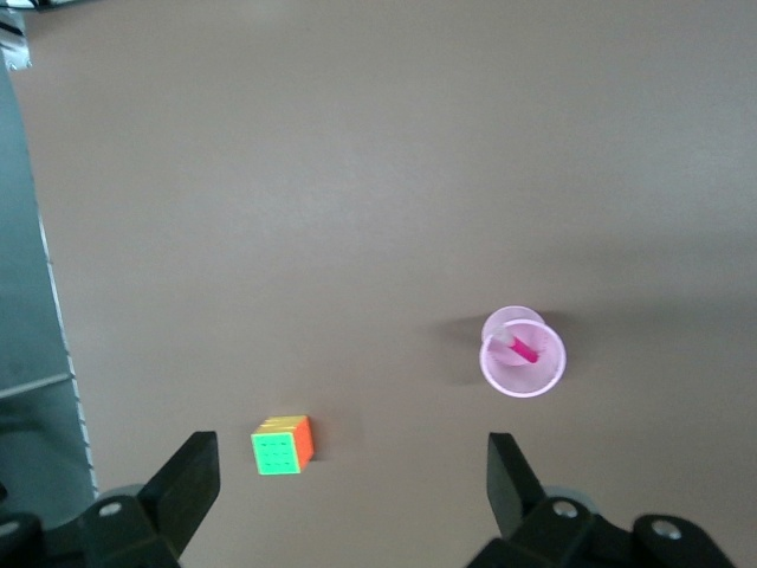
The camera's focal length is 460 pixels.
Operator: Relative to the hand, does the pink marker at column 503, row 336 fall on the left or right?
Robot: right
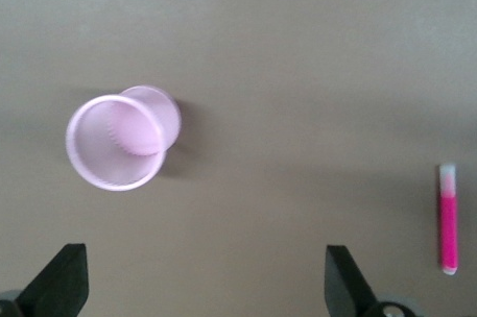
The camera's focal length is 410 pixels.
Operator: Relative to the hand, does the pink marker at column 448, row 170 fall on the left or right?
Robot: right
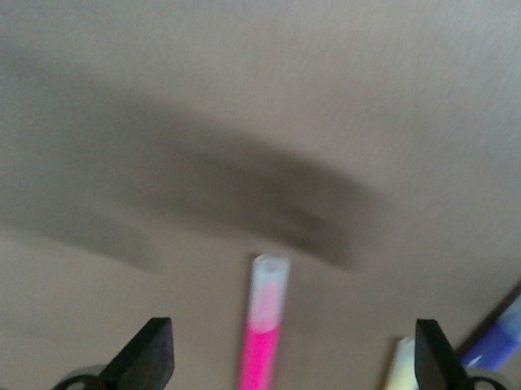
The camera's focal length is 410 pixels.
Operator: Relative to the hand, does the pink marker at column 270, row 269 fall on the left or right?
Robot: left
